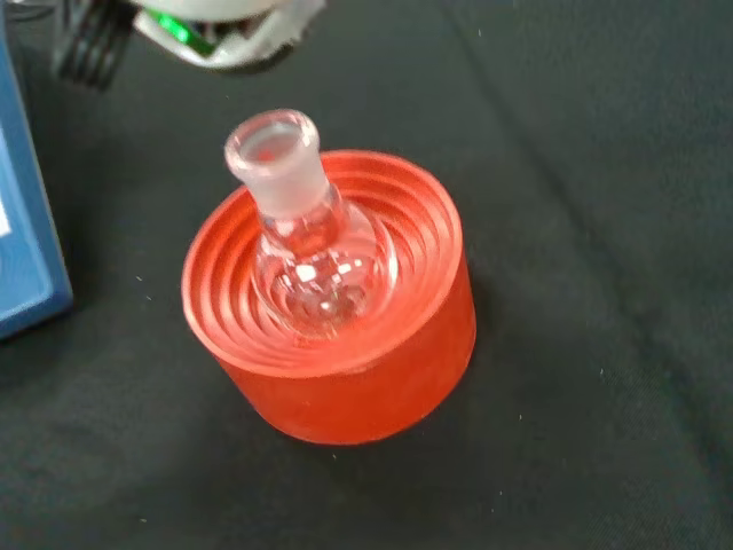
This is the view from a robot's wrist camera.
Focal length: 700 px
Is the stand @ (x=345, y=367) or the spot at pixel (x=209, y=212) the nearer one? The stand @ (x=345, y=367).
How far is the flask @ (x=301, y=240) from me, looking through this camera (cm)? 20.9 centimetres.
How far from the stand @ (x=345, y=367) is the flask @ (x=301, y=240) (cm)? 4.1 centimetres.
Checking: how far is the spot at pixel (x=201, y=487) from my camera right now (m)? 0.237 metres.
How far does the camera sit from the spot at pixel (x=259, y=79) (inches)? 14.7 inches.
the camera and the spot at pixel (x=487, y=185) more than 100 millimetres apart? Yes.
